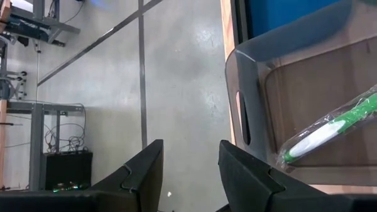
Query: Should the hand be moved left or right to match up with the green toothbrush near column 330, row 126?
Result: Right.
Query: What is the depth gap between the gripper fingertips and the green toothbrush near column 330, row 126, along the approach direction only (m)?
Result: About 0.090 metres.
